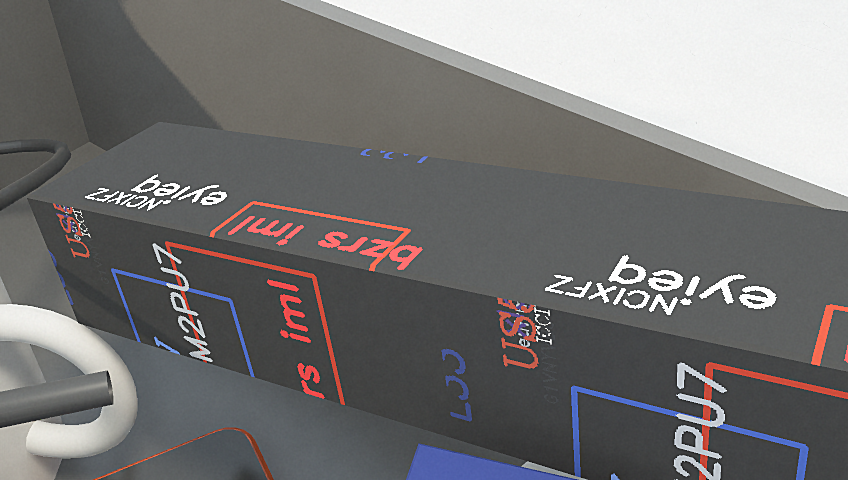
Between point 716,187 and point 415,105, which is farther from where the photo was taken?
point 415,105

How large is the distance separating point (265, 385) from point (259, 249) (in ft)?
0.470

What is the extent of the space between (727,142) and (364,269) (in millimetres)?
322

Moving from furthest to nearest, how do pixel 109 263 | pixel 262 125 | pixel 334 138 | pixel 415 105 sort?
1. pixel 262 125
2. pixel 334 138
3. pixel 415 105
4. pixel 109 263

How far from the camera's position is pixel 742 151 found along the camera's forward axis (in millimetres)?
426

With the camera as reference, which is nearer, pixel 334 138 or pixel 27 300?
pixel 334 138

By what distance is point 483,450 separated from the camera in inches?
11.29

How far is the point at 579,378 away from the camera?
0.485ft

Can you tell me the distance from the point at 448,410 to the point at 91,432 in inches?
5.30

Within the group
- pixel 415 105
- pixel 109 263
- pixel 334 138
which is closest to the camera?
pixel 109 263

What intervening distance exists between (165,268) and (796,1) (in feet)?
1.628

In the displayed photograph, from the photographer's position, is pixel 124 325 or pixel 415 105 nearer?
pixel 124 325

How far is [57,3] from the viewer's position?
364mm

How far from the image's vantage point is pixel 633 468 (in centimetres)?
15.2

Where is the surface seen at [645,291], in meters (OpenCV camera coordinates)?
(0.037, 0.009, 0.143)

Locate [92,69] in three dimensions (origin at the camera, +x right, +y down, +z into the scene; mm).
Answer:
(-147, -75, 376)

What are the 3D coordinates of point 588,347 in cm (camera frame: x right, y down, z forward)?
(2.8, 1.8, 14.3)

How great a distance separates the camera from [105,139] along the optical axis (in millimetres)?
405

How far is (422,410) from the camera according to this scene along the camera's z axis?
0.174m

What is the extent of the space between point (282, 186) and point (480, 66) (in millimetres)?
82

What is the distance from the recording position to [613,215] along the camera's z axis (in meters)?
0.165

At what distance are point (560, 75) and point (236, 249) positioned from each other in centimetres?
33.5

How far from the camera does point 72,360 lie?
227 millimetres
